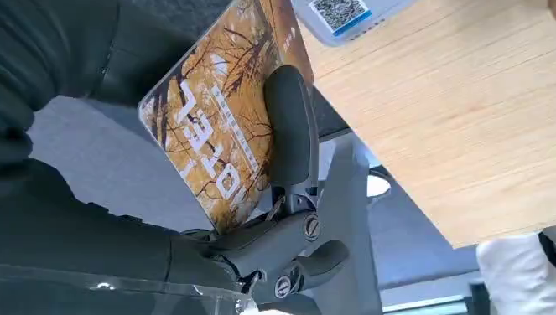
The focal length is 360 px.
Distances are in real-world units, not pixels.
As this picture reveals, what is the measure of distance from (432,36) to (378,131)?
9.6 cm

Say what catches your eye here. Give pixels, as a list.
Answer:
- card (217,113)

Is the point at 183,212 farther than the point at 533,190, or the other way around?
the point at 183,212

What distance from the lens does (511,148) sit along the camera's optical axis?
32.6 cm

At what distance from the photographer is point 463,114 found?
0.288 meters

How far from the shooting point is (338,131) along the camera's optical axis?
1.406 meters

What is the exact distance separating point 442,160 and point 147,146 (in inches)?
51.48

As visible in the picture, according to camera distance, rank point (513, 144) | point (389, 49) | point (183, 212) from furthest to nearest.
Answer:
point (183, 212) > point (513, 144) > point (389, 49)

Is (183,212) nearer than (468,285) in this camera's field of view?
Yes

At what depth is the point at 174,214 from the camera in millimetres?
1886

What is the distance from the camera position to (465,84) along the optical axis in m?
0.263

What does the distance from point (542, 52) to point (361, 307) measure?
3.326ft

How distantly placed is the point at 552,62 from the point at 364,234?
1.145 metres

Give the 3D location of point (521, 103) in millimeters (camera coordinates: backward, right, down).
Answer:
(-279, 191, -43)

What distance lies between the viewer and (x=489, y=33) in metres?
0.227

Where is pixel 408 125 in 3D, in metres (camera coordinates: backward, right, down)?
(-0.299, 0.109, -0.027)

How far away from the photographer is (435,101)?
0.277 m

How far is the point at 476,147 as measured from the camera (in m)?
0.324
